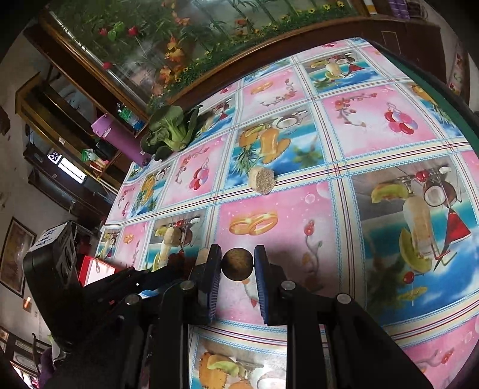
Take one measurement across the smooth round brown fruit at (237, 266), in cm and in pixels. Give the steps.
Real span ~ 2.2 cm
Edge pixels: (237, 247), (237, 281)
Apparent span = 281 - 247 = 34 px
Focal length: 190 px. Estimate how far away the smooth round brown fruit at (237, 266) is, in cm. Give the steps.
Distance from the camera = focal length * real span / apparent span = 190 * 2.2 / 34 = 12.3 cm
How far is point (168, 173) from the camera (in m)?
0.359
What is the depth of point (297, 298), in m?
0.069
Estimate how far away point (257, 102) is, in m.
0.306
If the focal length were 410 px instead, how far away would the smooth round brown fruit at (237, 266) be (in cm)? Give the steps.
Distance from the camera = focal length * real span / apparent span = 410 * 2.2 / 34 = 26.5 cm
